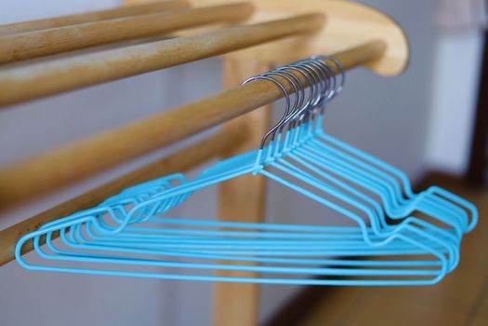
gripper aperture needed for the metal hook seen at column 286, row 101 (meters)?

0.045 meters.

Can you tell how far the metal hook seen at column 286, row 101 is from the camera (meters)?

0.864 meters.

